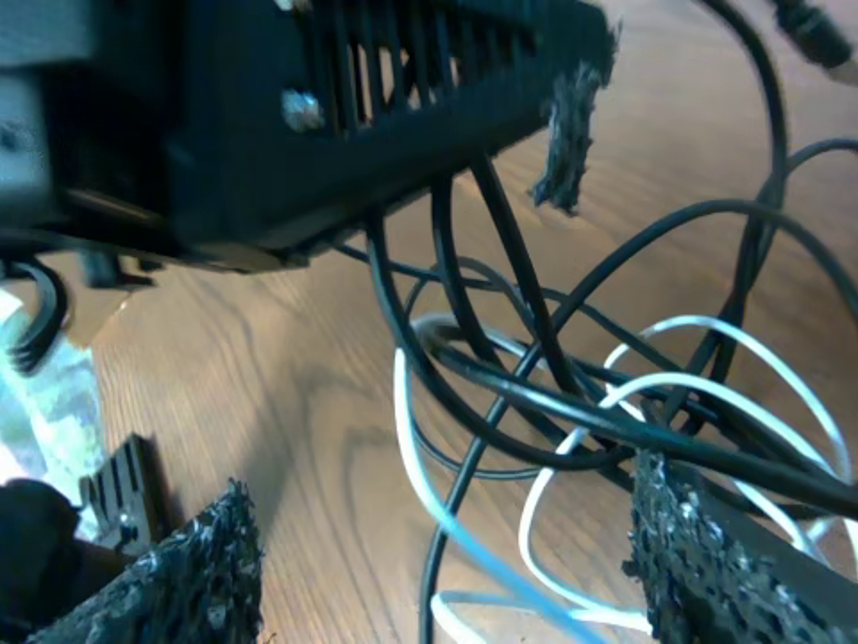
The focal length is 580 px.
Query: Do we move right or left to line up with the small plug near (808,25)?
Result: From what I can see, right.
Query: Find the depth of the small plug near (808,25). (in centimeters)
Result: 13.8 cm.
Query: Looking at the wrist camera feed, what's the up/down separation between the small plug near (808,25) and the gripper's pointing line, in centimeters?
Result: 7.8 cm up in the wrist view.
